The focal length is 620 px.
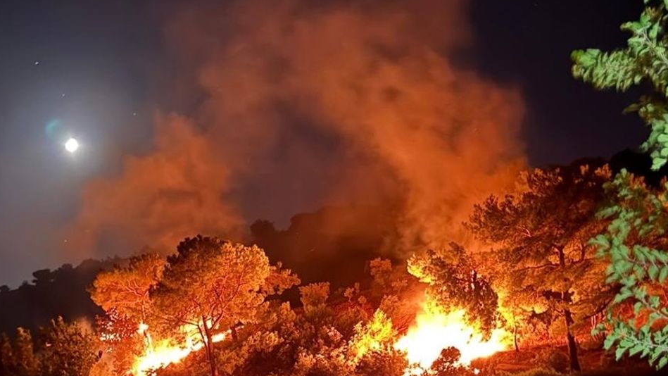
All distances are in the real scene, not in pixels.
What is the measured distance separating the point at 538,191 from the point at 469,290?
18.3ft

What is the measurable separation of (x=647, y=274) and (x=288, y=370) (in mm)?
28965

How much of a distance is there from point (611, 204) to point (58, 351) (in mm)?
26190

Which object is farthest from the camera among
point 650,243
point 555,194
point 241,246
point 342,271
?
point 342,271

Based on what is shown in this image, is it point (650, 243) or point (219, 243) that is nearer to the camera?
point (650, 243)

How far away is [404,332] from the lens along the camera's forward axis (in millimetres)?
32736

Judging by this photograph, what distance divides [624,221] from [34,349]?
44.1m

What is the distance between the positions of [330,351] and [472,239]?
338 inches

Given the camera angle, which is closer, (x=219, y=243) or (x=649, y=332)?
(x=649, y=332)

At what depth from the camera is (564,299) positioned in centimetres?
2319

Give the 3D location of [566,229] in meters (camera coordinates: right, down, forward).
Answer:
(8.31, 1.51, 22.27)

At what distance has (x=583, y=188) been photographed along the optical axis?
22.5 metres

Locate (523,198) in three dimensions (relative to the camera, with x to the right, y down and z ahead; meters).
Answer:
(6.99, 0.38, 22.98)

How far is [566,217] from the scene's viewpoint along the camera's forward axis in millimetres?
22279

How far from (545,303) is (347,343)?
34.8 ft

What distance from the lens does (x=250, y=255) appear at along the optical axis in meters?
31.9

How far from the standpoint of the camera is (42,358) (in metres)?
17.1

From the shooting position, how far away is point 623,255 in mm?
3727

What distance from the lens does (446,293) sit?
86.2ft

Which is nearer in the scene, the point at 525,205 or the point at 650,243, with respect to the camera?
the point at 650,243

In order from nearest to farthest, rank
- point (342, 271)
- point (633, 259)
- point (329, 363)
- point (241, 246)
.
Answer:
point (633, 259), point (329, 363), point (241, 246), point (342, 271)

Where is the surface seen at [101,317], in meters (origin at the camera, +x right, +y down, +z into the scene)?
(-14.76, 8.25, 38.59)

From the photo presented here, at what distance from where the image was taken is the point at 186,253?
30315 millimetres
